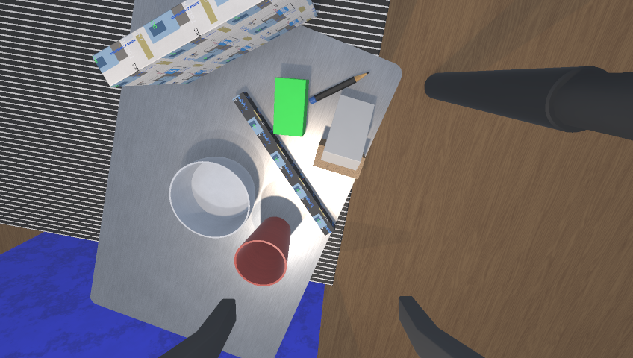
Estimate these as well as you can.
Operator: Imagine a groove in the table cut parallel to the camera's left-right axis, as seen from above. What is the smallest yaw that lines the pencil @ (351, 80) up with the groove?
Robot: 26°
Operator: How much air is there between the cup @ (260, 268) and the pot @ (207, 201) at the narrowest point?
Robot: 2 cm
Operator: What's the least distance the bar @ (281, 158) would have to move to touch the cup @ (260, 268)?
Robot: 5 cm
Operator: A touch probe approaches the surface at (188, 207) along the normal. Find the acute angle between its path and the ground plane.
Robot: 8°
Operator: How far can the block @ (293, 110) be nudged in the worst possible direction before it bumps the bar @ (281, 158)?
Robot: 1 cm
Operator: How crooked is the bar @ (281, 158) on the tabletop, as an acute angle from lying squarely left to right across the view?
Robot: 58°
